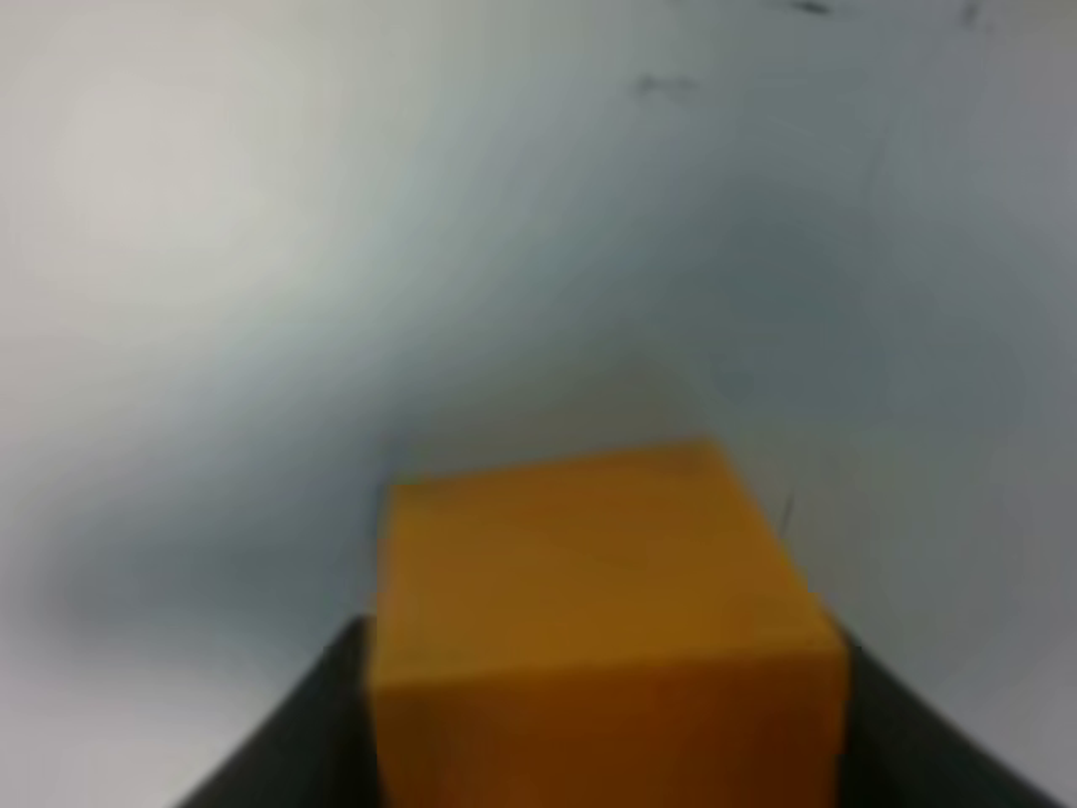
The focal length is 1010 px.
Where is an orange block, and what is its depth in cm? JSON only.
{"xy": [599, 621], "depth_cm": 9.3}
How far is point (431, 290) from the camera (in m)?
0.112
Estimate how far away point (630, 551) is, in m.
0.102
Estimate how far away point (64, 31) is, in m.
0.100
